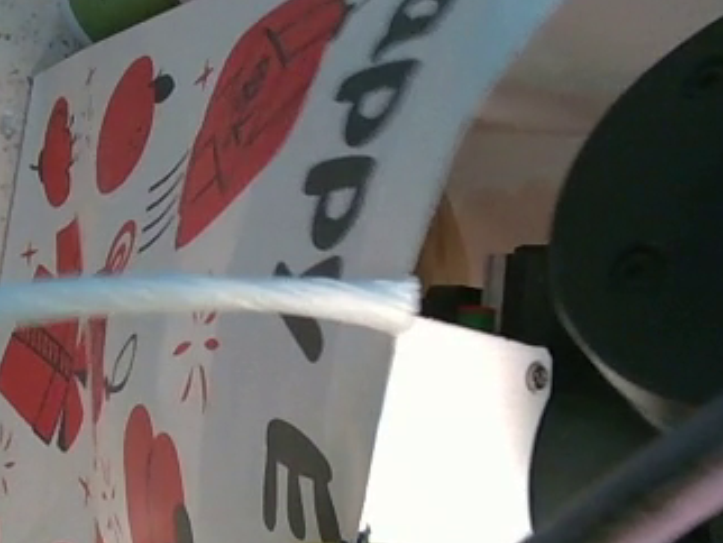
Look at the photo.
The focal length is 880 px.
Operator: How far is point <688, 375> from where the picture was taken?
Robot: about 0.081 meters
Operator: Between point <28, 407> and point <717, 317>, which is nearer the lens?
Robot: point <717, 317>
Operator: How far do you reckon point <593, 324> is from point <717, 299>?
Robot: about 0.013 meters
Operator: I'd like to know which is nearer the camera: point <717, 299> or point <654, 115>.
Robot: point <717, 299>
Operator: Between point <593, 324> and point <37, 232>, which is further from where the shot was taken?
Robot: point <37, 232>
